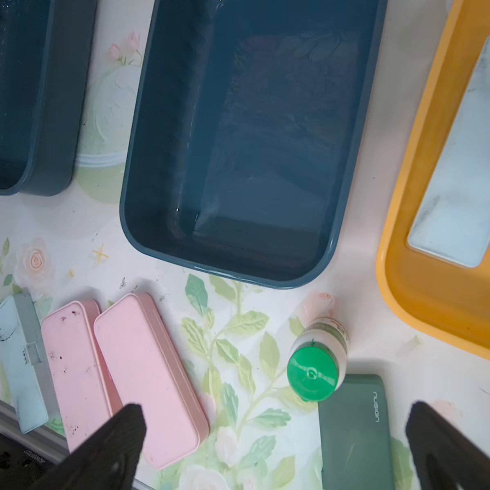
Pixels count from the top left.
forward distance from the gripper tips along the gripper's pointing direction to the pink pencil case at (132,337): 0.210m
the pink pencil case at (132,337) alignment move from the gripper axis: Left 0.186m and down 0.160m
